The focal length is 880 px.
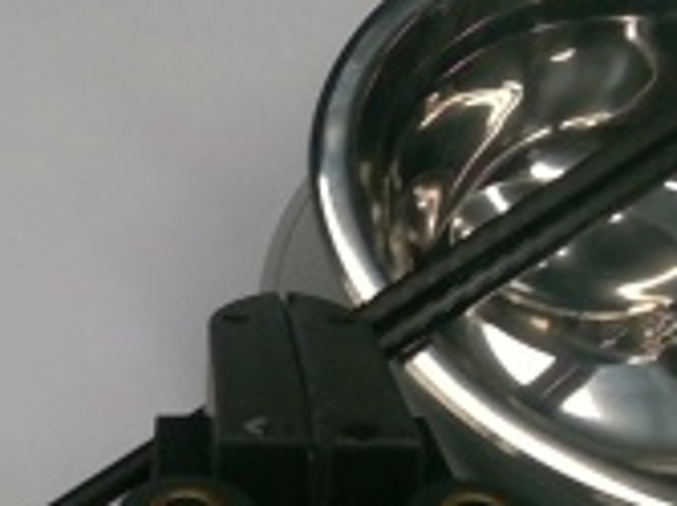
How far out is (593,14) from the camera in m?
0.21

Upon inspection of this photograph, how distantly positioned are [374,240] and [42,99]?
0.13 metres

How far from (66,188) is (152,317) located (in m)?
0.05

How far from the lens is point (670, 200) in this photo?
0.686 feet

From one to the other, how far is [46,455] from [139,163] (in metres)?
0.08

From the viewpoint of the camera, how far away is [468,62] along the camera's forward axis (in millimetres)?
201

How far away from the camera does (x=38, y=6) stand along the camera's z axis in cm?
26.0

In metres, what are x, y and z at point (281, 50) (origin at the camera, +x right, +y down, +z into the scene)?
(-0.017, -0.057, 0.252)

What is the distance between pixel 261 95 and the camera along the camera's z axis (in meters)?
0.24

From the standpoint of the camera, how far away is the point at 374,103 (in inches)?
7.03

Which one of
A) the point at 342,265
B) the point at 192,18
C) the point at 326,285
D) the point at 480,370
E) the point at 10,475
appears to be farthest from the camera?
the point at 192,18

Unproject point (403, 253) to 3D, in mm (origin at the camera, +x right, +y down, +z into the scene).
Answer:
(12, 0, 178)

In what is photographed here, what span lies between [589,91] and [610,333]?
0.183 feet

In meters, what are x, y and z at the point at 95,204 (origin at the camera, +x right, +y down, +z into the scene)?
(-0.062, -0.012, 0.218)

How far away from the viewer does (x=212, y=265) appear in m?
0.21

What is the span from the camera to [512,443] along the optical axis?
0.438 feet

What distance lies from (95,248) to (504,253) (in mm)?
122

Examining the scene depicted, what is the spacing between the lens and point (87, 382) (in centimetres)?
19.0

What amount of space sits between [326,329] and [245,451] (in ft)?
0.09

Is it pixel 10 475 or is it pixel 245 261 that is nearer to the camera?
pixel 10 475

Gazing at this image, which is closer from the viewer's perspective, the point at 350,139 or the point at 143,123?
the point at 350,139

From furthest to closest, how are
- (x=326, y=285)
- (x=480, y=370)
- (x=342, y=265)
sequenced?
1. (x=326, y=285)
2. (x=342, y=265)
3. (x=480, y=370)

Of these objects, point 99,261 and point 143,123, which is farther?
point 143,123
